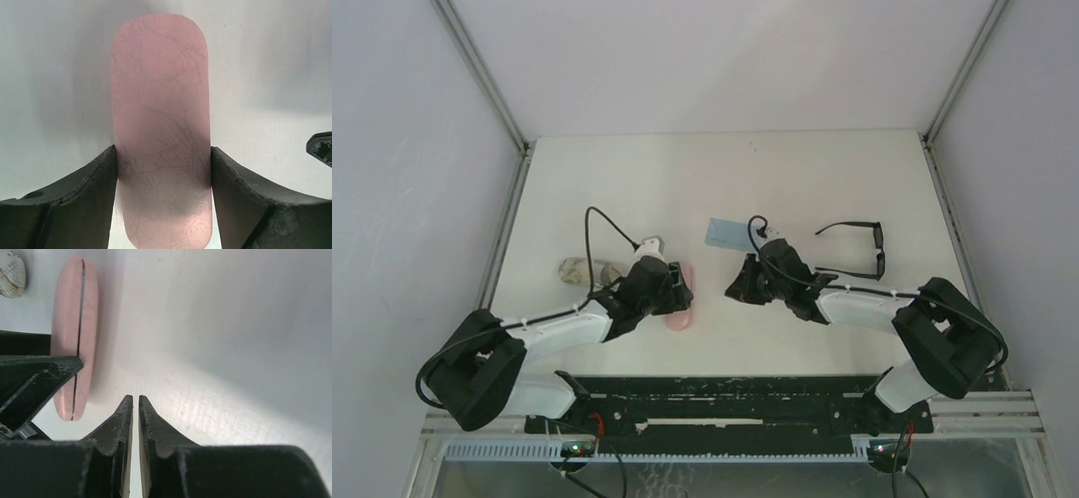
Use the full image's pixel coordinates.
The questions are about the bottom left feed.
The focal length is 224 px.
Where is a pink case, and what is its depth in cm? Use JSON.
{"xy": [74, 342], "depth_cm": 19.7}
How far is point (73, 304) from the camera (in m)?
0.19
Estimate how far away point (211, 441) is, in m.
0.17
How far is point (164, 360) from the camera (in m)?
0.19
